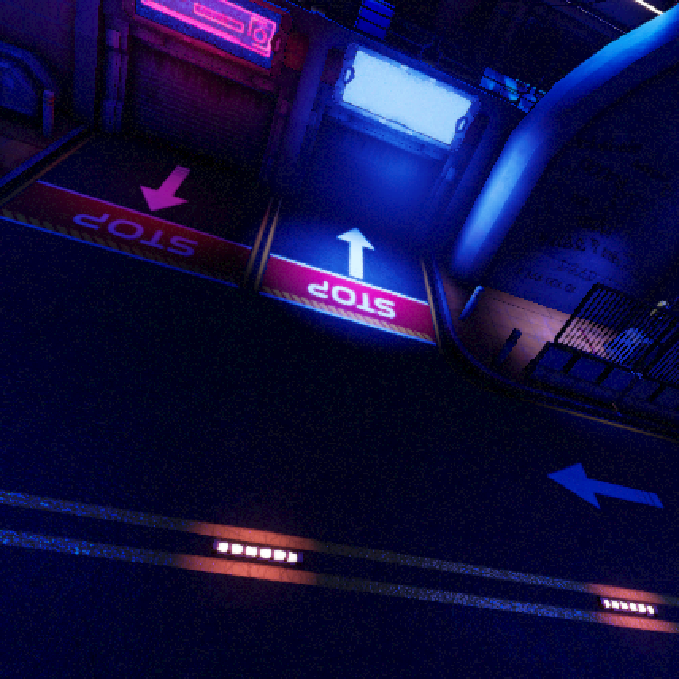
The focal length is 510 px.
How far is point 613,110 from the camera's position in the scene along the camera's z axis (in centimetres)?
1206

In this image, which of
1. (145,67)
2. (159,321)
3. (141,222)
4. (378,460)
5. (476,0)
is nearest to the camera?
(378,460)

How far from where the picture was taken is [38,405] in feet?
25.3

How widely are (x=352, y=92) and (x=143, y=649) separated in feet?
42.2

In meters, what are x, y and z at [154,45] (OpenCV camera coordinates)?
(-4.72, -7.68, 14.00)

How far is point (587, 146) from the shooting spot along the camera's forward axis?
1262 centimetres

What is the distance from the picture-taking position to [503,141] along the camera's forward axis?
14489 mm

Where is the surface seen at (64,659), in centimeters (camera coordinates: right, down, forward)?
(-276, 326, 552)

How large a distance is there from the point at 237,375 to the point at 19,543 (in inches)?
157

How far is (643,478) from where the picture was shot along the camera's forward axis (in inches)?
425

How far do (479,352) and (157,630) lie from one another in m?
8.86

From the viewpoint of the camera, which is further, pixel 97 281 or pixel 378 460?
pixel 97 281

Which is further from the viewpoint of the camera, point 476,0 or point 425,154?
point 476,0

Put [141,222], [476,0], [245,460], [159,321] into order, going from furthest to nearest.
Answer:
[476,0]
[141,222]
[159,321]
[245,460]

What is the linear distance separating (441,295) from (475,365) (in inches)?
110

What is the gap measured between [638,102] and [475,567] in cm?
1165

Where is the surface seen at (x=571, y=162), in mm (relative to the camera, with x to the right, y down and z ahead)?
(6211, -4705, 12892)

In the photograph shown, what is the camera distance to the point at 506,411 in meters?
11.1

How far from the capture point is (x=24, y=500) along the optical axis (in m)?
6.64

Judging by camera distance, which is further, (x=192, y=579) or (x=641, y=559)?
(x=641, y=559)

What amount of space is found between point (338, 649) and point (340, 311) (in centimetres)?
725

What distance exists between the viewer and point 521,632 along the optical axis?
7.12 metres

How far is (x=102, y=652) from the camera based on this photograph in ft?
18.5
